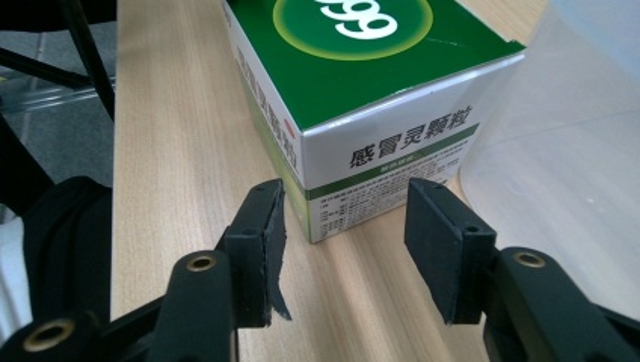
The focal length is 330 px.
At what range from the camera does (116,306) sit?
133 millimetres

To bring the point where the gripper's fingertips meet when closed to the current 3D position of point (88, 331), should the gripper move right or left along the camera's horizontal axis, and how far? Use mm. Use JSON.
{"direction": "left", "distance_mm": 48}

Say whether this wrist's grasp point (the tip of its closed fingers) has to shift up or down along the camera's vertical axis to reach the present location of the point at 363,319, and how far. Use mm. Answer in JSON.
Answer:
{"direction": "down", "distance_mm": 49}

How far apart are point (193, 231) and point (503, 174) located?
15.3 cm

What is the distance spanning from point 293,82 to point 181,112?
124 millimetres

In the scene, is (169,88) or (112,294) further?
(169,88)

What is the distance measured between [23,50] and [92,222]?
4.547ft

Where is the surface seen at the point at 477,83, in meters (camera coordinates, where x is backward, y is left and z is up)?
(-0.101, -0.049, 0.030)

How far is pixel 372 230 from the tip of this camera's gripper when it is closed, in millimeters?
45

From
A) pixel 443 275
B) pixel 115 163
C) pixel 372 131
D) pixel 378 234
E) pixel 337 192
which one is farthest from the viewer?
pixel 115 163

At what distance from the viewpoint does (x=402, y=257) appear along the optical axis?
14.4 cm

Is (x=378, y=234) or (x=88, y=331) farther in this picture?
(x=378, y=234)

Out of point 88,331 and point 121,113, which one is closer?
point 88,331

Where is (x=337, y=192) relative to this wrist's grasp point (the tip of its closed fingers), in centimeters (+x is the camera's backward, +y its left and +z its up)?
(-0.6, 0.2, 0.2)

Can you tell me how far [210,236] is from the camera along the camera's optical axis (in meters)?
0.150

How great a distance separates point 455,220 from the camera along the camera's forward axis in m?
0.072

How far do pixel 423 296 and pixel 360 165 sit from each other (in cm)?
6.5

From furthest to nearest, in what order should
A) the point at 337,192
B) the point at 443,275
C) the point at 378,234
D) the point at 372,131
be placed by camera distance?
1. the point at 378,234
2. the point at 337,192
3. the point at 372,131
4. the point at 443,275

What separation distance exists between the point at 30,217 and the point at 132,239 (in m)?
0.141

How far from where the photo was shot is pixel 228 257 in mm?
70

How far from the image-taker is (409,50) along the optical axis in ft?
0.331

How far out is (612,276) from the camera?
0.447 feet

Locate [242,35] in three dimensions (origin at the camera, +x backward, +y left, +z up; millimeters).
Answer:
(-113, 27, 50)

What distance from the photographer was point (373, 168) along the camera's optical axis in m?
0.116

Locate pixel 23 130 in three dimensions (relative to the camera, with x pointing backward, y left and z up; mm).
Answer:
(-995, 904, 154)

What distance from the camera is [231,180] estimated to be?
0.167 metres

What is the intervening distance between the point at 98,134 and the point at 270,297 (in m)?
1.129
